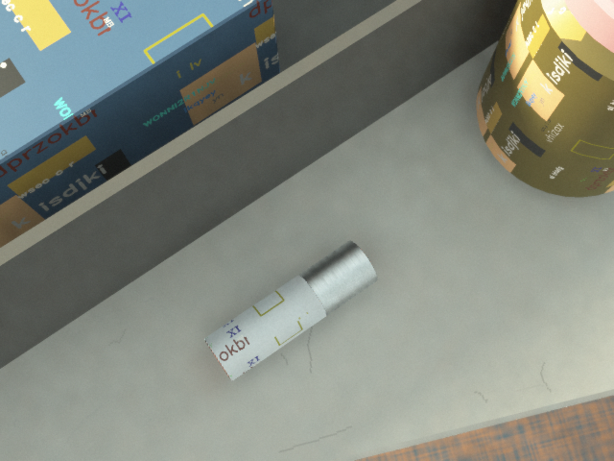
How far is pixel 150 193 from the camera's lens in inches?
9.11

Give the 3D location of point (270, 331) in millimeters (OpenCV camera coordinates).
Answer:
(-13, 36, 263)

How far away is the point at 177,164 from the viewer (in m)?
0.23

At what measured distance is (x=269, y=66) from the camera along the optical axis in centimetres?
28.4

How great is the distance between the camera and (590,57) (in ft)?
0.71

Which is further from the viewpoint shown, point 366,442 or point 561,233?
point 561,233

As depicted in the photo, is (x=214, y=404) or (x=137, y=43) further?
(x=214, y=404)

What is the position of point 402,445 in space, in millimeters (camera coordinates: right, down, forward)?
(34, 77, 269)

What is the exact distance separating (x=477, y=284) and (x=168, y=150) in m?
0.13

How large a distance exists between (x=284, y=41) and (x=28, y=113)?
0.12 meters

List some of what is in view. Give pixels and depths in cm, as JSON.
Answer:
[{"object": "battery", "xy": [292, 309], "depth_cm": 26.4}]

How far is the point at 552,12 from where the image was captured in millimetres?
221

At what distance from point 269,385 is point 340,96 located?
10.8cm

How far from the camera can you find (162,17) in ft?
0.79

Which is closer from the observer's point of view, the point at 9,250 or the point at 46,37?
the point at 9,250

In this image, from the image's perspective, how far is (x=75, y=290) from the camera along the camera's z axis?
25.8 cm

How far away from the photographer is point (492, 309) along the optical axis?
11.17 inches

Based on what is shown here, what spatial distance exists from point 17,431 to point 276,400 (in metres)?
0.09
